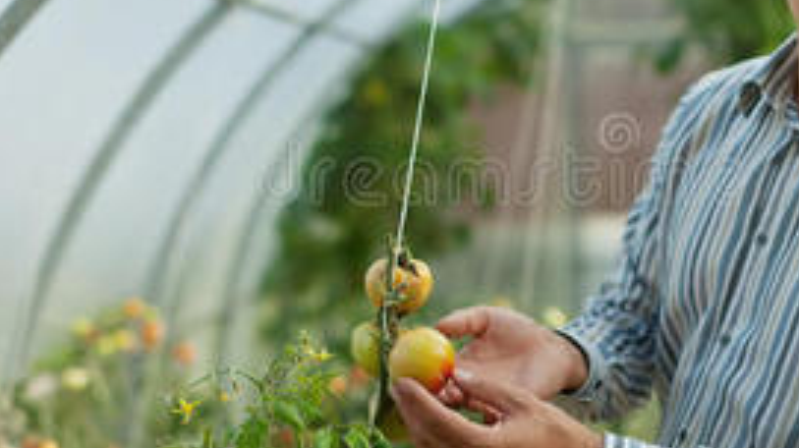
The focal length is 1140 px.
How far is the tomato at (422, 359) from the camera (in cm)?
137.0
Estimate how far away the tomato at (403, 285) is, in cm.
152.4
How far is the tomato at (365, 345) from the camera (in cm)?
149.0
